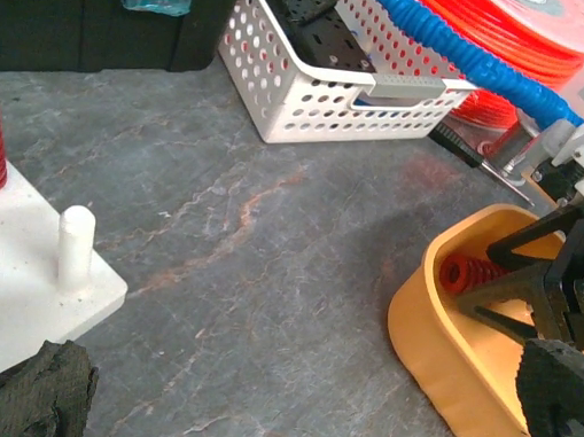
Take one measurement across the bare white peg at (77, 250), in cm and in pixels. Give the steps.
Physical size ~ 1.4 cm
Opposite edges: (58, 250), (91, 250)
Size in pixels = 91 - 58 = 33 px
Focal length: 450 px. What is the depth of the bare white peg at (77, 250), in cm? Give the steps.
Distance = focal length * physical size / size in pixels = 450 * 1.4 / 33 = 19.1 cm
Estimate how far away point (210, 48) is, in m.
0.368
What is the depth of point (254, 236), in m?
0.310
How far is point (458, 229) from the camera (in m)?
0.297
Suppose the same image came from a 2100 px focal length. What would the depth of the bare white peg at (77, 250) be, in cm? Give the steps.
Distance = focal length * physical size / size in pixels = 2100 * 1.4 / 33 = 89.1 cm
